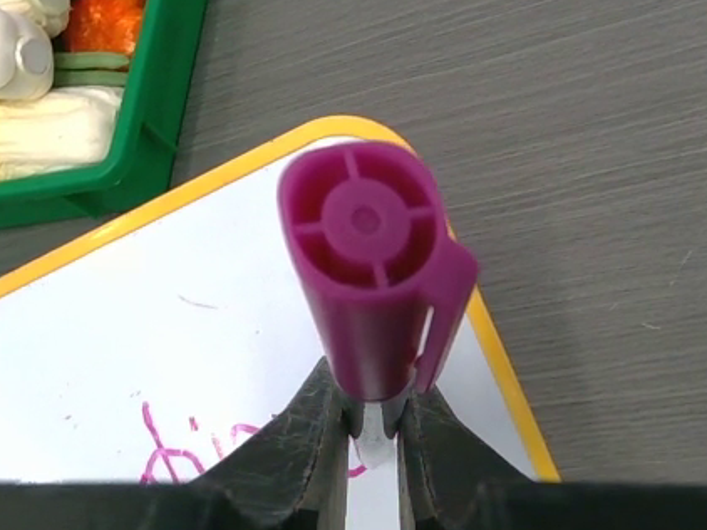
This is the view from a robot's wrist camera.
The depth of the point at (x=681, y=240) is 310 millimetres.
By my estimate, the point at (x=687, y=455) is 272 millimetres from the camera.
The 3D distance between the point at (x=382, y=7) and the point at (x=687, y=455) comes to 338 millimetres.
The point at (x=382, y=7) appears at a camera distance of 454 millimetres.
From where the picture was taken, the point at (x=280, y=72) is about 467 millimetres away.
Relative to the camera, the point at (x=664, y=254) is deeper than the point at (x=206, y=348) by 109 millimetres.
From the lens, the point at (x=354, y=86) is about 435 millimetres away.
